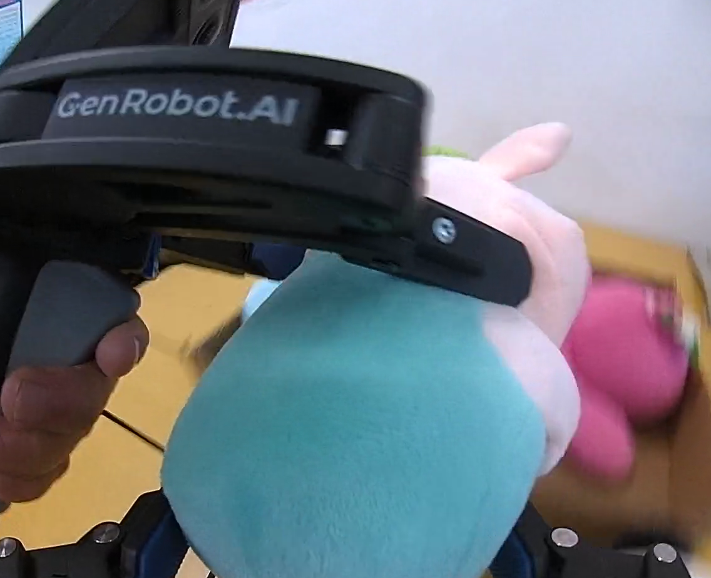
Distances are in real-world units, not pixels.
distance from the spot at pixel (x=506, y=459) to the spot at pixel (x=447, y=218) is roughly 2.0in
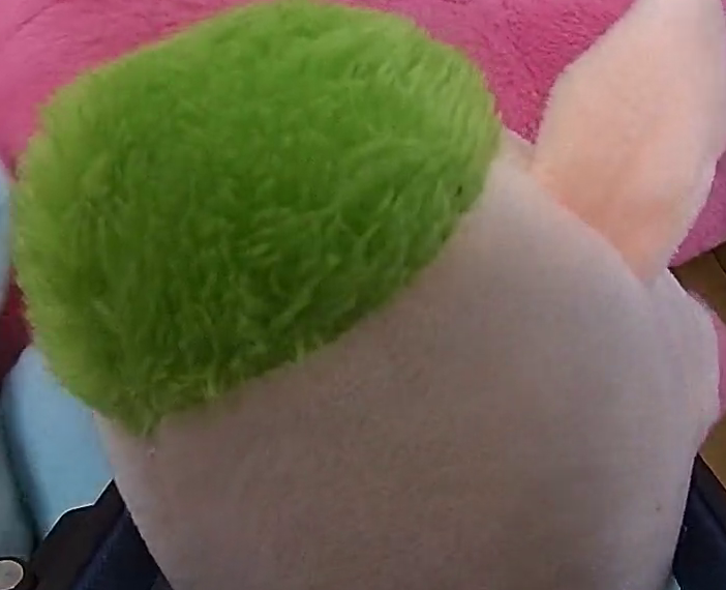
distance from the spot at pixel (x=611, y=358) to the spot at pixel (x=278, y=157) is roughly 1.9in
